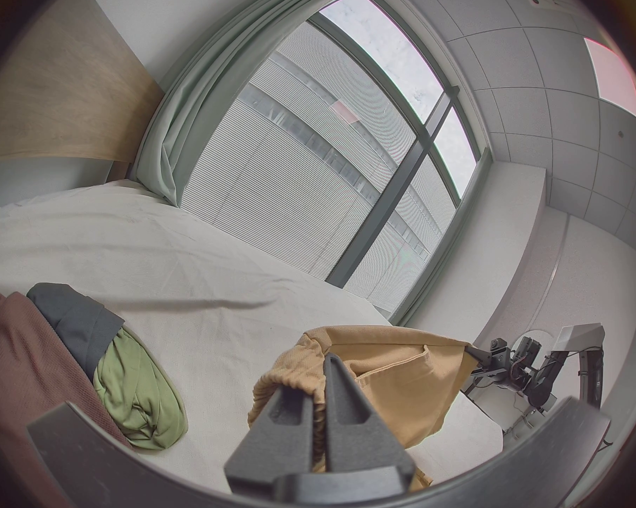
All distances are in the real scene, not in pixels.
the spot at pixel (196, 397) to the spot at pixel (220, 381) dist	2 inches
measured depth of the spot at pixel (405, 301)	74 inches
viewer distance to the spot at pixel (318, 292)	39 inches
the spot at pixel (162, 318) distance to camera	10 inches
